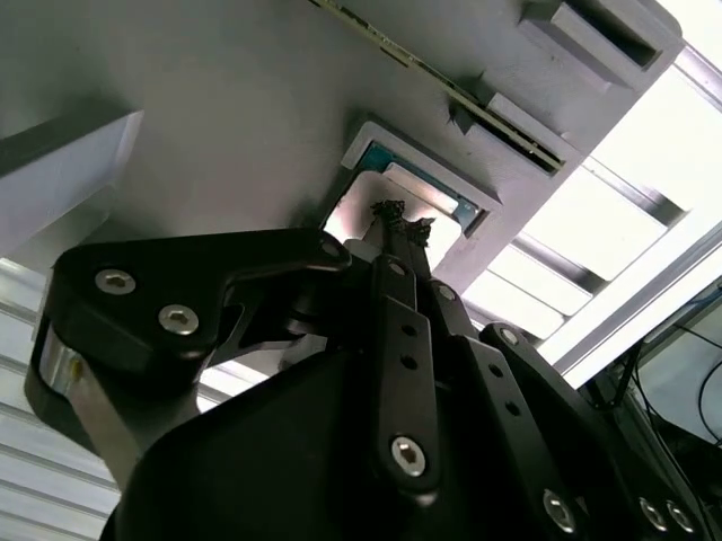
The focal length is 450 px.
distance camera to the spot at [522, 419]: 8.1 centimeters
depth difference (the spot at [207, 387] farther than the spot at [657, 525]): 16.7 centimeters
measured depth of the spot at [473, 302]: 20.5 centimeters
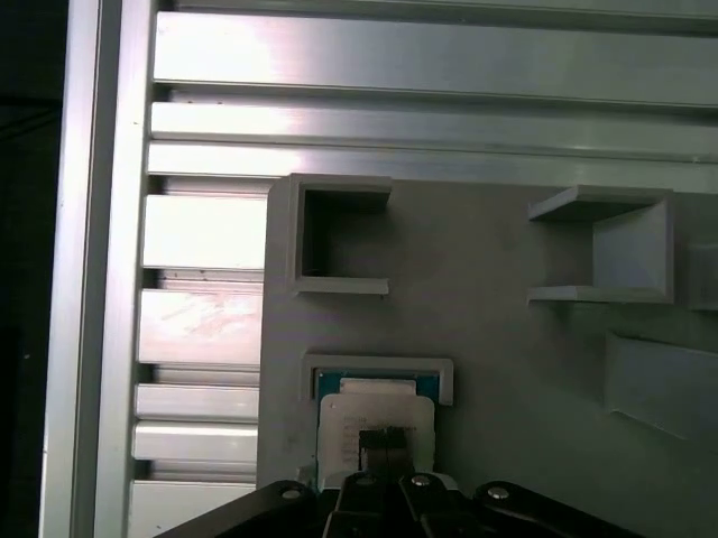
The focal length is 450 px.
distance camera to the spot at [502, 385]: 18.2 centimeters
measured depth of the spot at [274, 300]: 18.2 centimeters
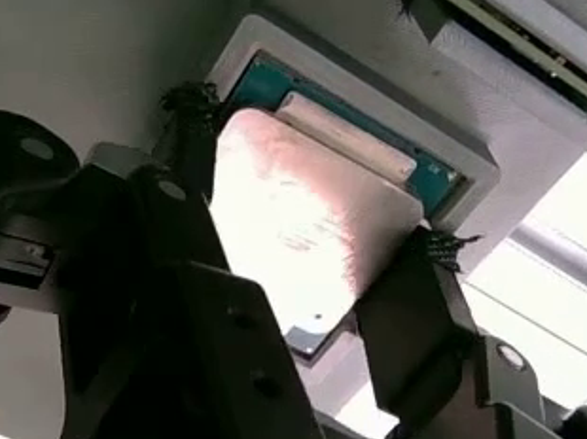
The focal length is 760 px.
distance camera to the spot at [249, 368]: 8.0 centimeters
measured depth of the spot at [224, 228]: 14.4 centimeters
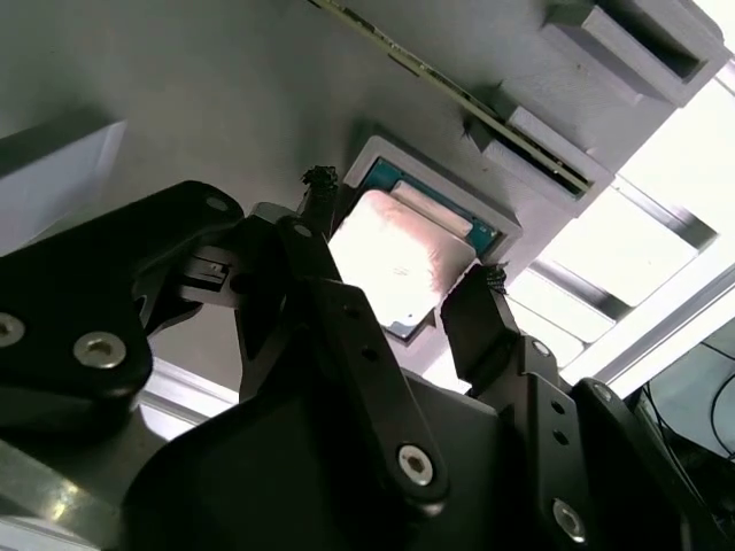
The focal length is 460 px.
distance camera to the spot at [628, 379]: 20.3 centimeters
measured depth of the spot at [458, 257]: 15.0 centimeters
